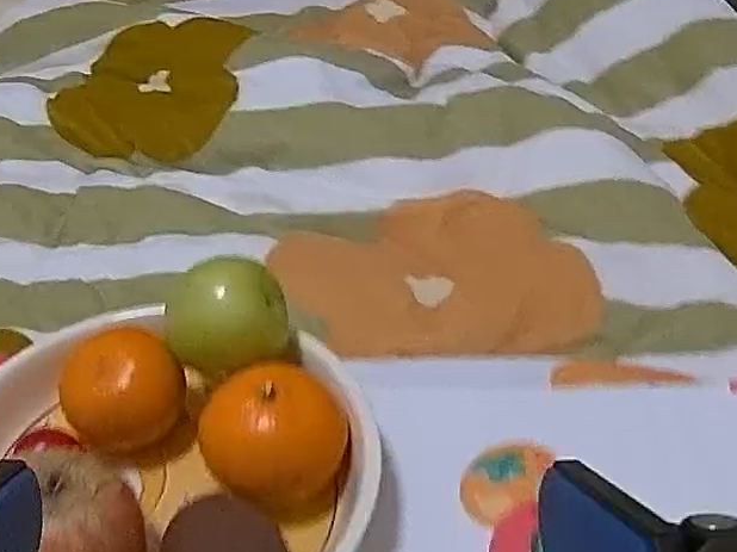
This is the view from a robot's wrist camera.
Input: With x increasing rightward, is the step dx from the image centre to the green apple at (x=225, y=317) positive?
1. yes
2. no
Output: 2
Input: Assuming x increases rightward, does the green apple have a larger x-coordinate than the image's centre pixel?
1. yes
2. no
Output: 2
